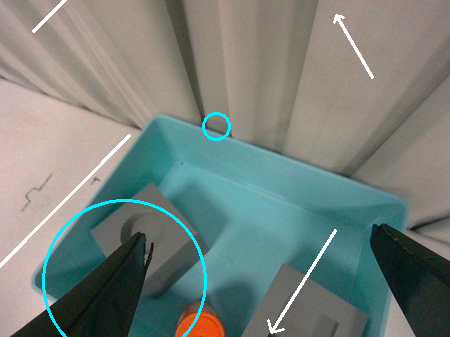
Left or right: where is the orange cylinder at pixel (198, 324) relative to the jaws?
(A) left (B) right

(A)

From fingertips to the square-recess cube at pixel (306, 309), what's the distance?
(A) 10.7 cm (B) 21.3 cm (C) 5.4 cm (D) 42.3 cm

(B)

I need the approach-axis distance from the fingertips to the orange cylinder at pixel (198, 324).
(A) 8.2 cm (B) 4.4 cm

(A)

